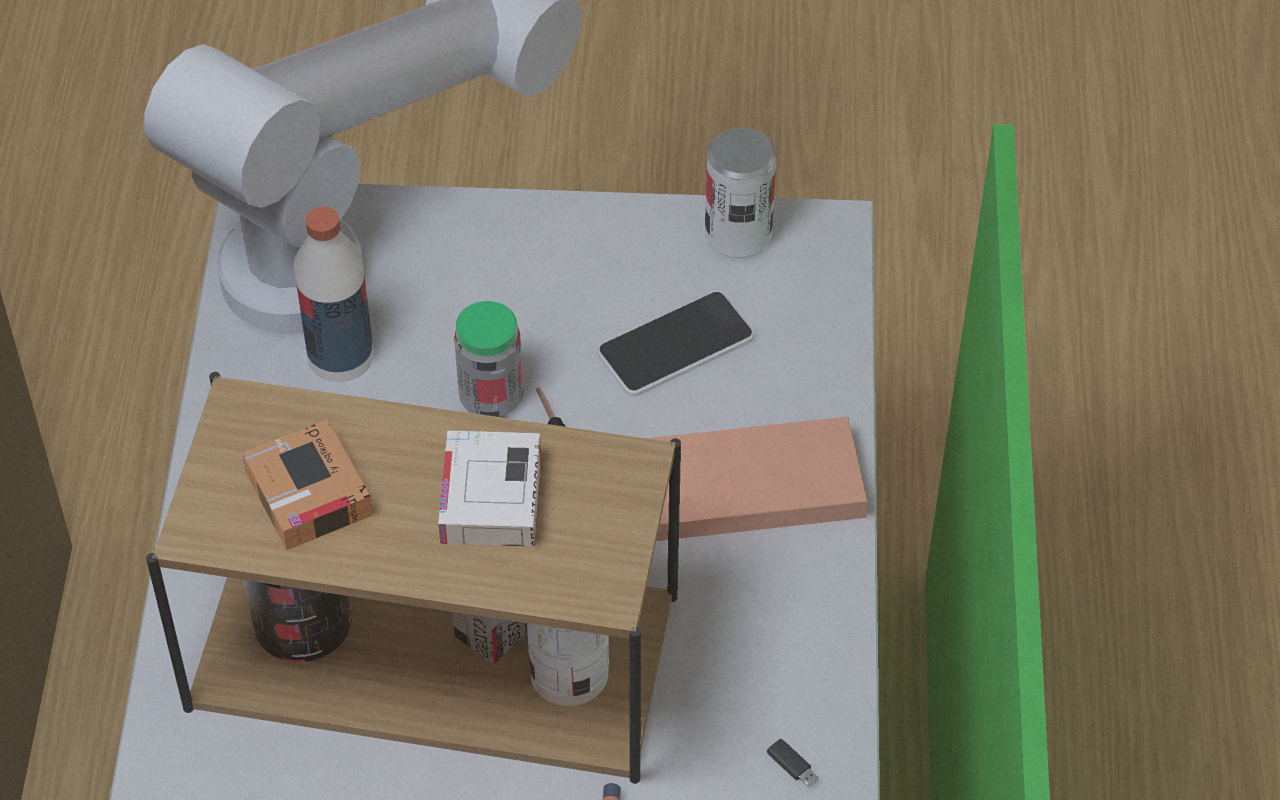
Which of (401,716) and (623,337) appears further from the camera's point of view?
(623,337)

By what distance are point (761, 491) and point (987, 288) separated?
1.119 ft

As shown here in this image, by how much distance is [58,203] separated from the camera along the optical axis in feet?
12.027

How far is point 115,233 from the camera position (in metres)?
3.634

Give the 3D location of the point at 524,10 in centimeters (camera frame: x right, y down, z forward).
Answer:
(-10.9, -36.9, 263.7)

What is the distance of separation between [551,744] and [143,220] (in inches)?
58.97

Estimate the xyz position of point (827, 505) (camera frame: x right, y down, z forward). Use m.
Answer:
(0.169, 0.095, 2.505)

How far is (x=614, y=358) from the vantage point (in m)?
2.630

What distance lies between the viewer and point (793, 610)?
2.468 meters

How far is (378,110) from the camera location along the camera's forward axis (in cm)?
256.1

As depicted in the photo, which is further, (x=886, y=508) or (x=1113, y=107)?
(x=1113, y=107)

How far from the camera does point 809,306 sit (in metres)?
2.680

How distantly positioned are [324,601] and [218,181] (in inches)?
15.31

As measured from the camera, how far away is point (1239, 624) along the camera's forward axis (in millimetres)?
3269

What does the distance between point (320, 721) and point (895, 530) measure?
1.134 meters

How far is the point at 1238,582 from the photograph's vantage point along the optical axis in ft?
10.844
